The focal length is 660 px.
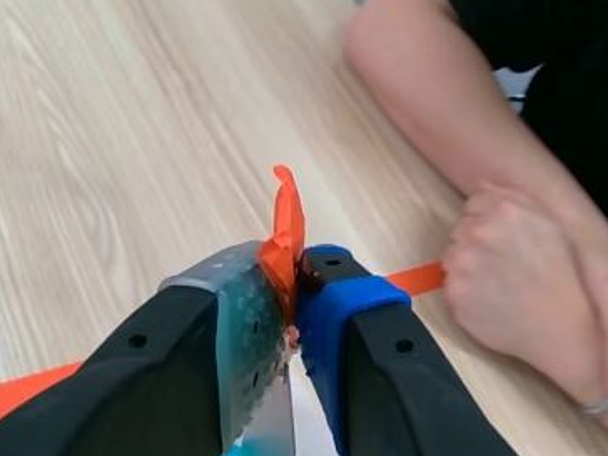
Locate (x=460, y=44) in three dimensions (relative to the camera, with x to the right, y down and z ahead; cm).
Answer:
(12.4, -14.5, 51.4)

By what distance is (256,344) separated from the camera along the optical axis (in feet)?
0.390

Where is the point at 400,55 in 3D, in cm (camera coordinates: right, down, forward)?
(7.8, -13.8, 52.8)

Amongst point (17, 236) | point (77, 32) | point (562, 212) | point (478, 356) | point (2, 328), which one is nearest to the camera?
point (2, 328)

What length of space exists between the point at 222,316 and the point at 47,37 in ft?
1.458

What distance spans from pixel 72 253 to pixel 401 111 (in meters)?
0.284

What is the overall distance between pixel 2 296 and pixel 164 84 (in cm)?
20.7

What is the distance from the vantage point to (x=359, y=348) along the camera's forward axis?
9.4 cm

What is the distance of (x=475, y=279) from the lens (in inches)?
15.70

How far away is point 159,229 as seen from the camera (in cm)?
40.9

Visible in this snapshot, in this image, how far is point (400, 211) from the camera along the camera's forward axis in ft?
1.584

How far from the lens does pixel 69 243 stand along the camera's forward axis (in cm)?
38.4

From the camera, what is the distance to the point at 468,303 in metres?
0.400

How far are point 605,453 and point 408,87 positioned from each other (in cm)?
30.5

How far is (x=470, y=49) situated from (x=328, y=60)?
4.96 inches

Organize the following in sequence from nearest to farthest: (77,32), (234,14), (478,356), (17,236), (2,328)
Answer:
(2,328) < (17,236) < (478,356) < (77,32) < (234,14)

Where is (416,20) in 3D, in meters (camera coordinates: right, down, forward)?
(0.091, -0.165, 0.524)

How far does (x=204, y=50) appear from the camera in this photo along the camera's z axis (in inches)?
20.89

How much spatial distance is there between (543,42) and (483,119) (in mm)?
96

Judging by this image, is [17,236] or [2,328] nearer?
[2,328]

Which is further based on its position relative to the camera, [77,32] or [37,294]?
[77,32]

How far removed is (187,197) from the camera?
0.431 m

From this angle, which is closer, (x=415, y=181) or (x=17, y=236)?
(x=17, y=236)
